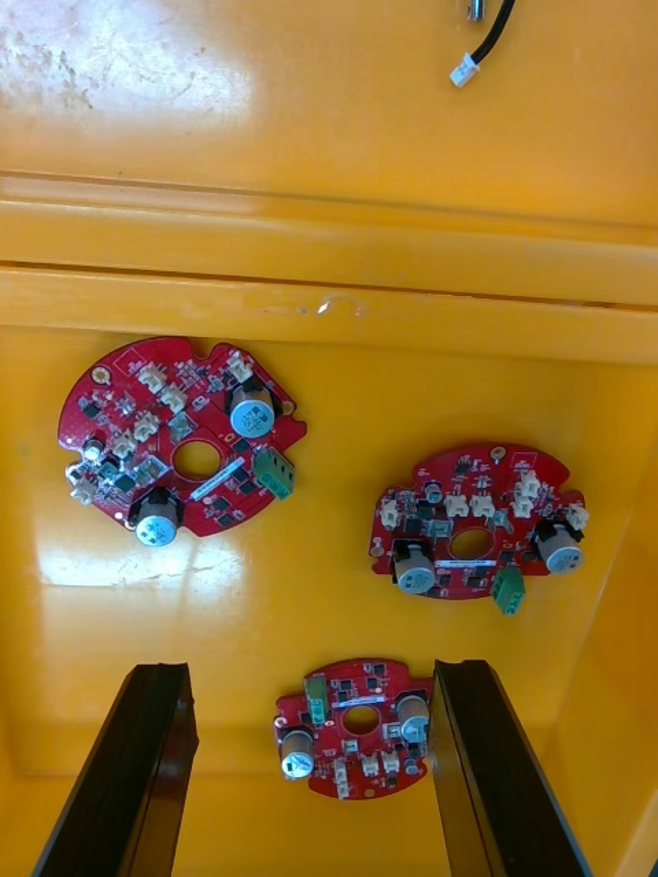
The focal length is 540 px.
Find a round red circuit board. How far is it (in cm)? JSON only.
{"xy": [167, 388], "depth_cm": 19.8}
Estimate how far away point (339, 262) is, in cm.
13.6
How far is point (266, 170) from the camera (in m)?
0.18
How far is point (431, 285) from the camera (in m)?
0.14
